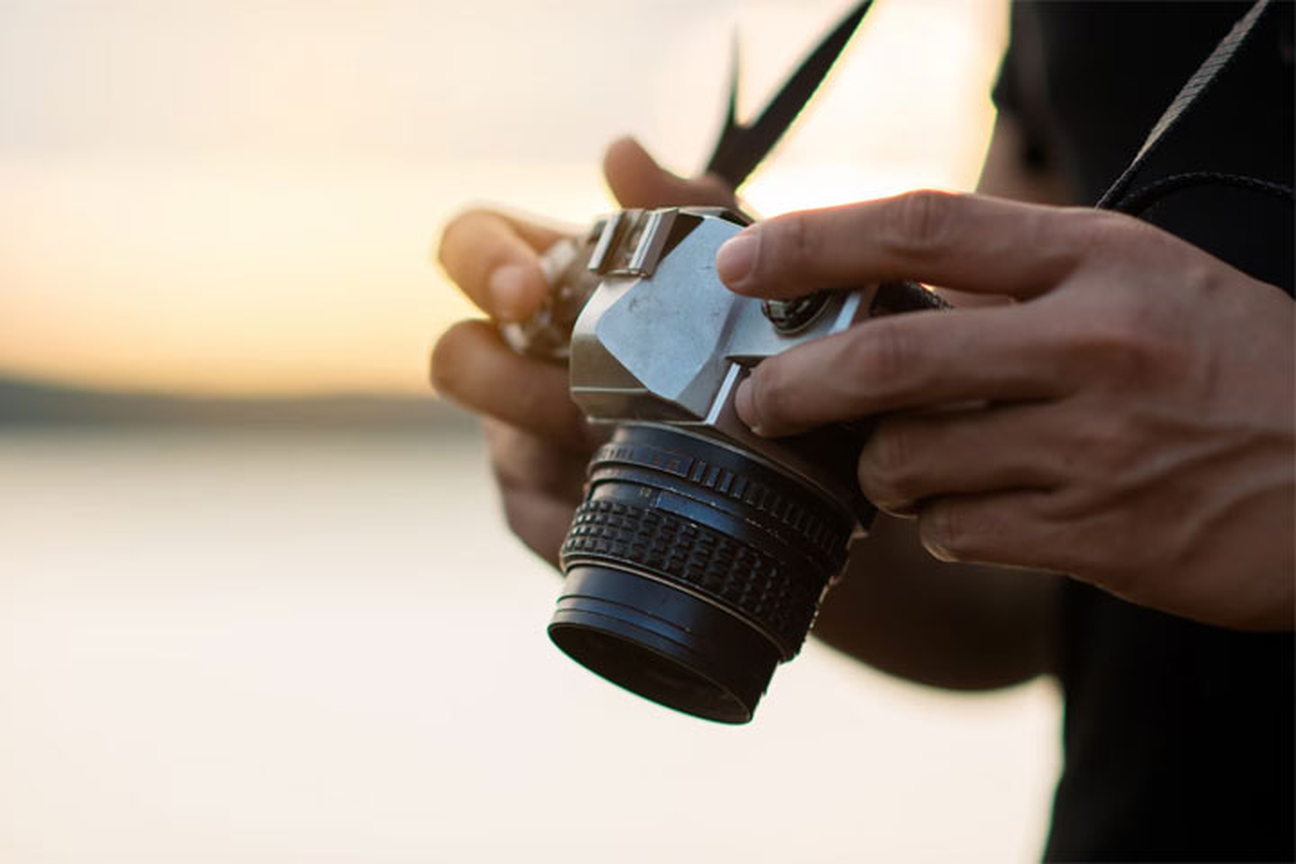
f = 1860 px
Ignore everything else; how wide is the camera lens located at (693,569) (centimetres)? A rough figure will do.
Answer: 5 centimetres
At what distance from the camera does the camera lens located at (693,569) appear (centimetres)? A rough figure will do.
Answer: 38 centimetres
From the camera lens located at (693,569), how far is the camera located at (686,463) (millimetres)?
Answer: 22 millimetres
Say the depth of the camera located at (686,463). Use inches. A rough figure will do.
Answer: 15 inches
